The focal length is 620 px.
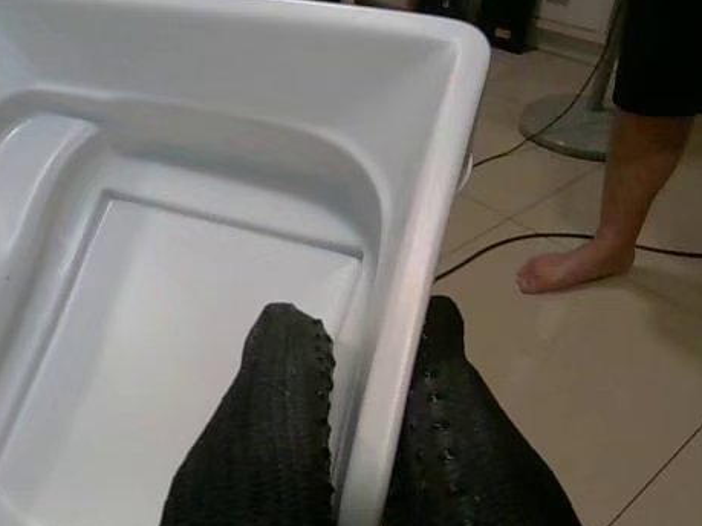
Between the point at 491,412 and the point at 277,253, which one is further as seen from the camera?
the point at 277,253

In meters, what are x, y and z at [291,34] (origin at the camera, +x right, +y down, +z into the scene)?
(-0.010, -0.037, 0.102)

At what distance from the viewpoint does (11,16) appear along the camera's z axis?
0.119 m

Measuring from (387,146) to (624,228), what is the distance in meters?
1.198

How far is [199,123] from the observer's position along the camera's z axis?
122 mm

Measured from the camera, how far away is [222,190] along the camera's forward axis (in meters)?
0.130

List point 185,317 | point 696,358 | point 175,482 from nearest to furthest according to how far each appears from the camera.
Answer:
point 175,482 < point 185,317 < point 696,358

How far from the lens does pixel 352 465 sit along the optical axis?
0.071m

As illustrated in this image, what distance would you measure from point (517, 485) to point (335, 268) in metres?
0.069

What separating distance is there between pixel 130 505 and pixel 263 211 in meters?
0.064

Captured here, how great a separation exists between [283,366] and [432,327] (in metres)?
0.022

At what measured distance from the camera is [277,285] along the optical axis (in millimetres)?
124

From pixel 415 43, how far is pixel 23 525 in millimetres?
117

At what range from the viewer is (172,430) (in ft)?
0.390

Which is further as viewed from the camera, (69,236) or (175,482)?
(69,236)

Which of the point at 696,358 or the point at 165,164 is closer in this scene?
the point at 165,164

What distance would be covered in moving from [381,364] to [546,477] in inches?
0.85

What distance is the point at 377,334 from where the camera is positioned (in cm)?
7.9

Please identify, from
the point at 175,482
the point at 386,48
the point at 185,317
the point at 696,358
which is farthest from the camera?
the point at 696,358

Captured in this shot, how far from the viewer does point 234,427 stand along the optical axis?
0.064m

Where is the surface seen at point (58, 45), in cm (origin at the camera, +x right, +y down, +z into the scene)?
(-5.8, -4.4, 12.1)

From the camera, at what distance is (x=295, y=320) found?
7.8 cm

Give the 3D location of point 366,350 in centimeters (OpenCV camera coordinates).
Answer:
(0.2, 1.2, 8.6)
